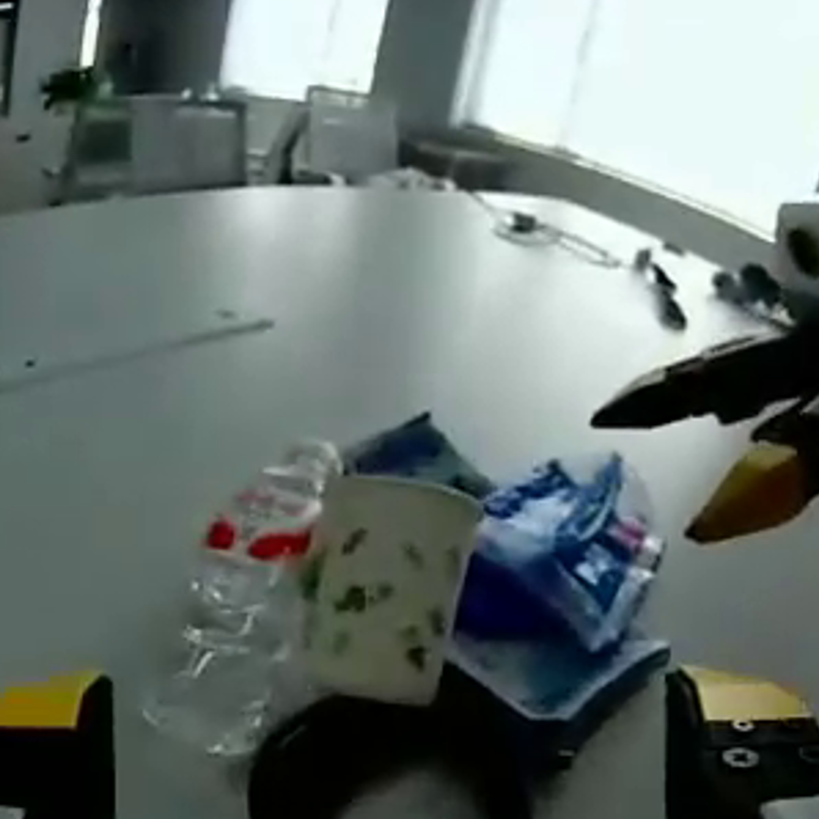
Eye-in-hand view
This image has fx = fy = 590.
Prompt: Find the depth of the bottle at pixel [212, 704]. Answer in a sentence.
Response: The camera sees the bottle at pixel [212, 704] at a depth of 220 millimetres.

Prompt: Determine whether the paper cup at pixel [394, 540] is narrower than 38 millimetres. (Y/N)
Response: N

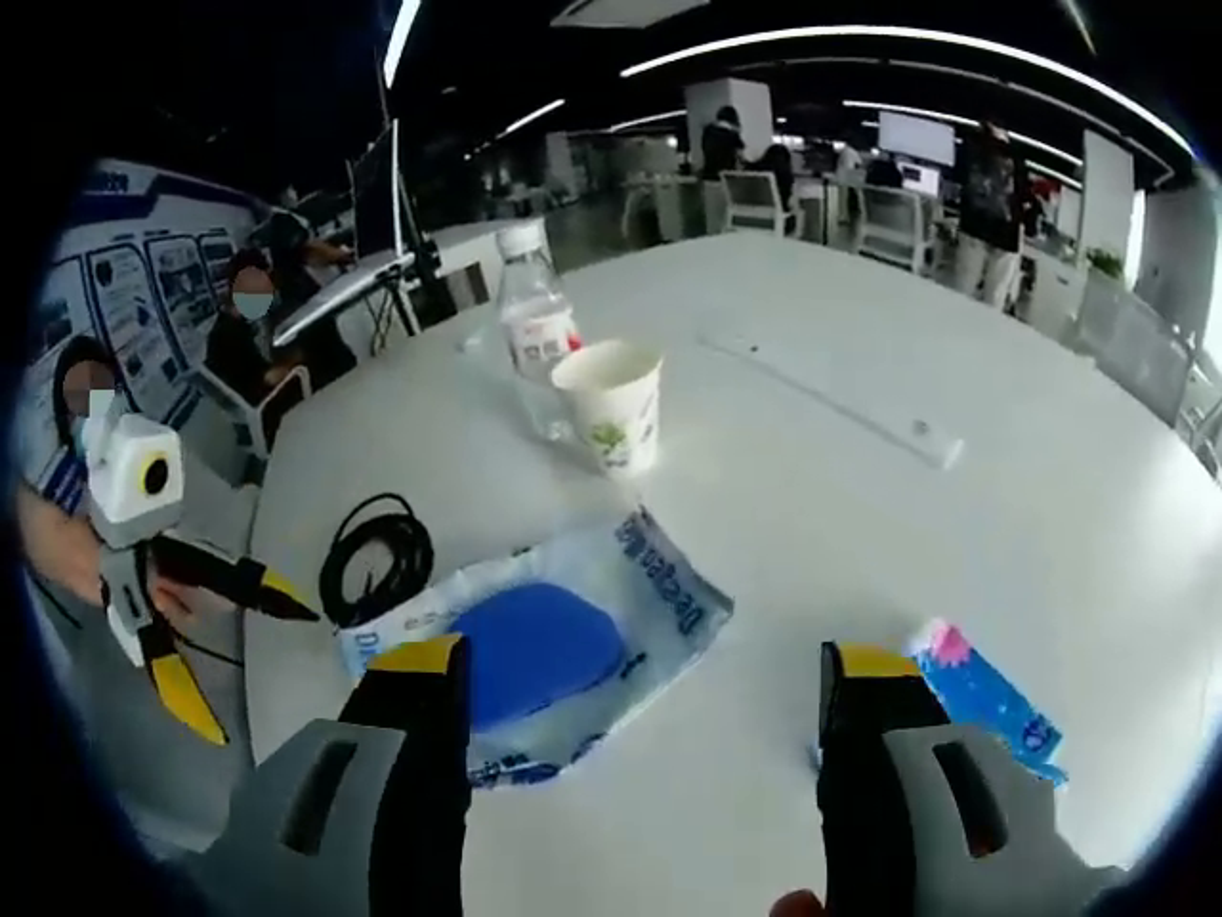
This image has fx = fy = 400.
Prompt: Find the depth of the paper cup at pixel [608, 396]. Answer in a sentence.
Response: The camera sees the paper cup at pixel [608, 396] at a depth of 241 millimetres.

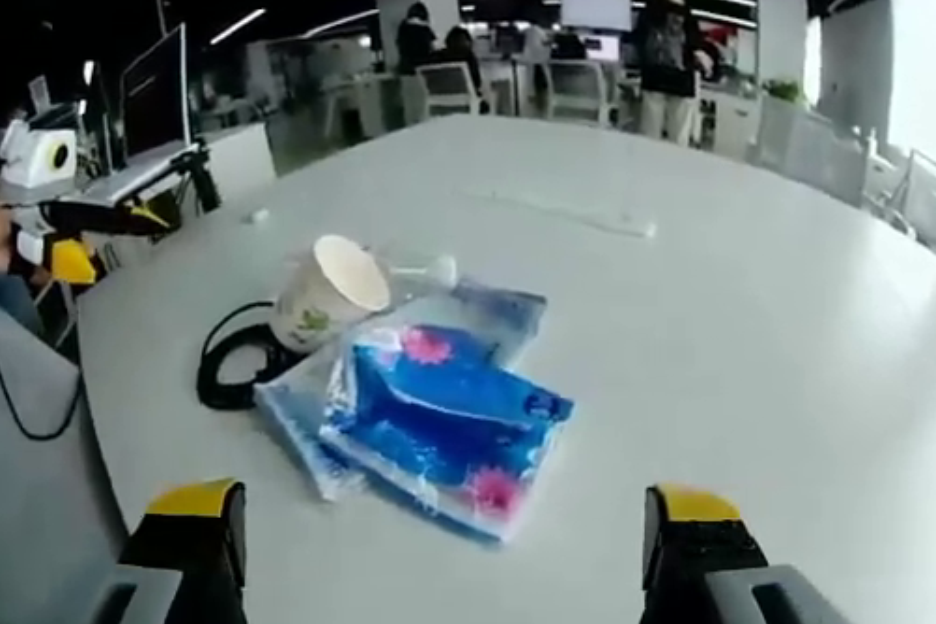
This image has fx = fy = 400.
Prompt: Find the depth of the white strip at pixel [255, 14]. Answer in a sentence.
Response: The camera sees the white strip at pixel [255, 14] at a depth of 3539 millimetres.

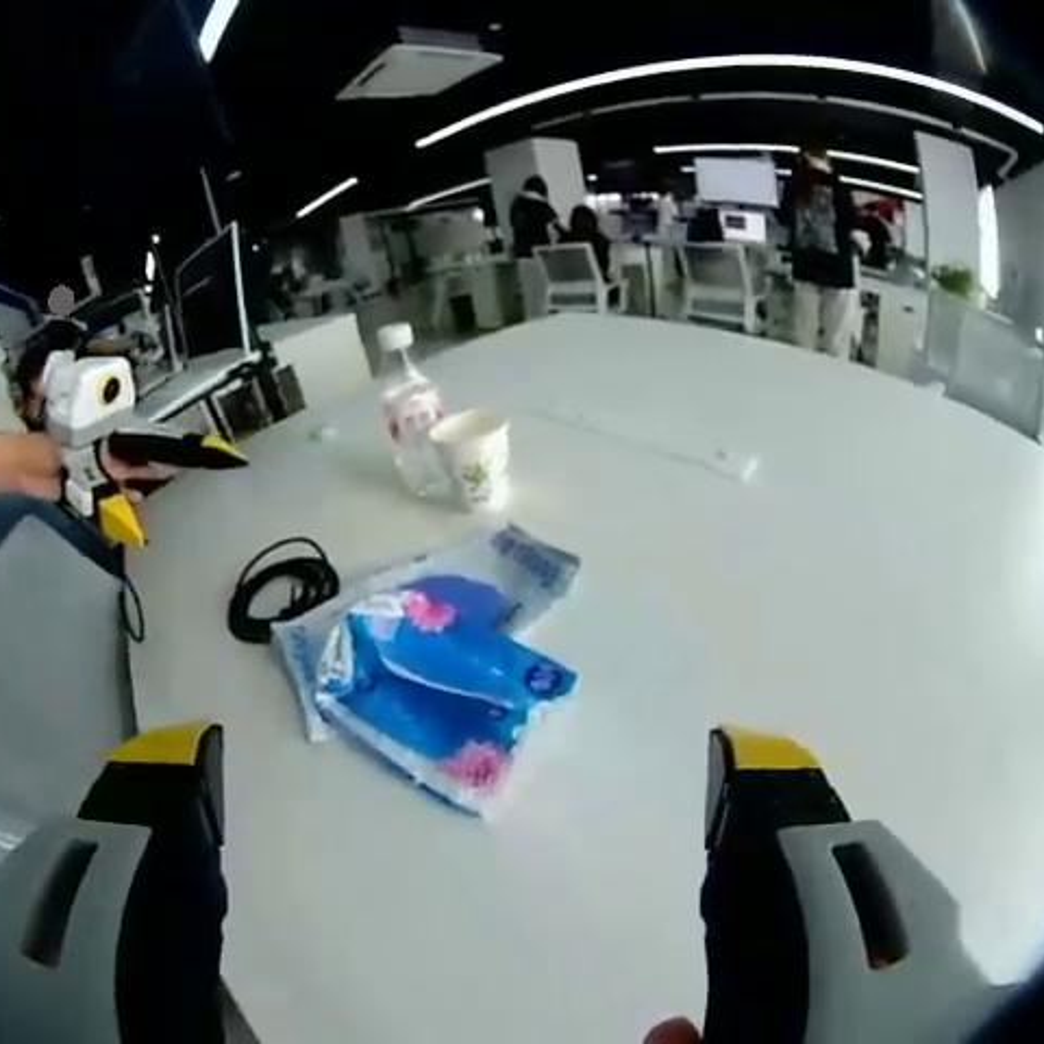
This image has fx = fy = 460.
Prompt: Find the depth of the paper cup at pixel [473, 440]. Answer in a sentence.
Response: The camera sees the paper cup at pixel [473, 440] at a depth of 385 millimetres.

